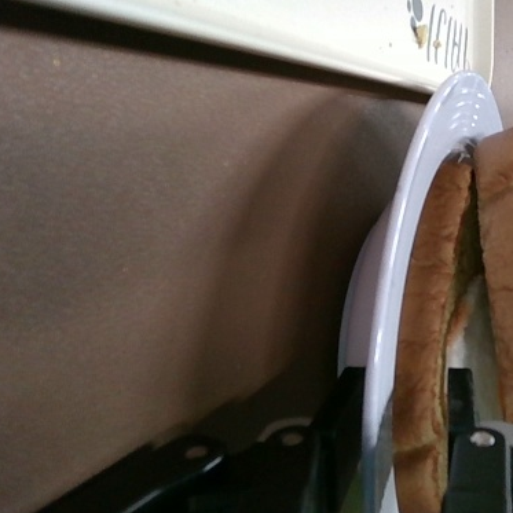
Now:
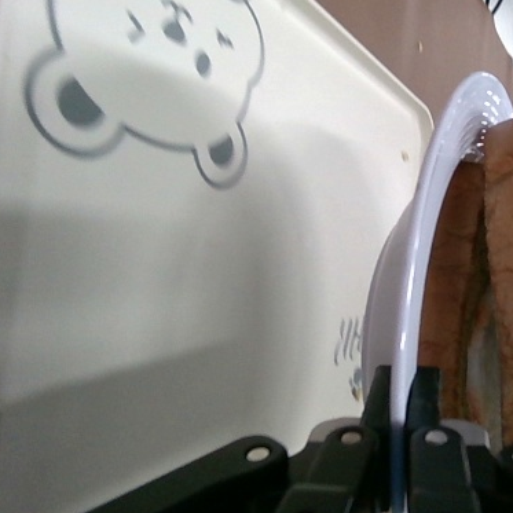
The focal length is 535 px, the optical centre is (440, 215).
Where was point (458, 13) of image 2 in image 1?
out of view
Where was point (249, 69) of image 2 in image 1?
out of view
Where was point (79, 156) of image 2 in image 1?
out of view
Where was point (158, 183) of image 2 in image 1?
out of view
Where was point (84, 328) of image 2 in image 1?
out of view
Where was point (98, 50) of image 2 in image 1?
out of view
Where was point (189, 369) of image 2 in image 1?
out of view
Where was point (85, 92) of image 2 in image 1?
out of view
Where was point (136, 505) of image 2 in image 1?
on the gripper
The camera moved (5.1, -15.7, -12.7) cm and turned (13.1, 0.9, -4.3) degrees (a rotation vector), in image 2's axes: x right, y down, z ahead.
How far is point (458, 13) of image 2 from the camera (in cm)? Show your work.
In image 1: out of view, so can't triangulate
Depth by eye ≈ 61.0 cm
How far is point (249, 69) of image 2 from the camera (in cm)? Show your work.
In image 1: out of view, so can't triangulate
Depth by eye ≈ 25.9 cm
